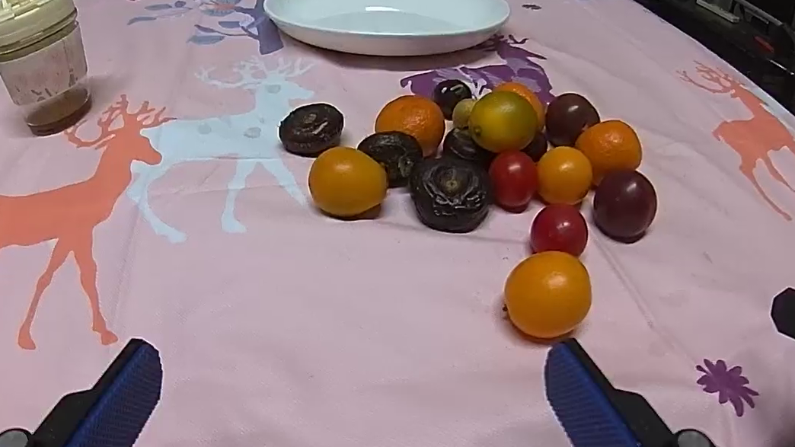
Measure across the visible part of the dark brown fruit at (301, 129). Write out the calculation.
Actual size ≈ 4.1 cm
Edge pixels: (279, 129), (342, 129)
Apparent size = 342 − 279 = 63 px
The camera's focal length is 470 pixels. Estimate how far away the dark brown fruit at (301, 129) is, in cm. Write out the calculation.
Depth = focal length × actual size ÷ apparent size = 470 × 4.1 ÷ 63 = 30.6 cm
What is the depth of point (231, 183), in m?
0.276
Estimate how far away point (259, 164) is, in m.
0.291
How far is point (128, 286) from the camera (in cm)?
21.7
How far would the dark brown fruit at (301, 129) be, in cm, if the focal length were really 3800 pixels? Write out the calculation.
Depth = focal length × actual size ÷ apparent size = 3800 × 4.1 ÷ 63 = 247.3 cm
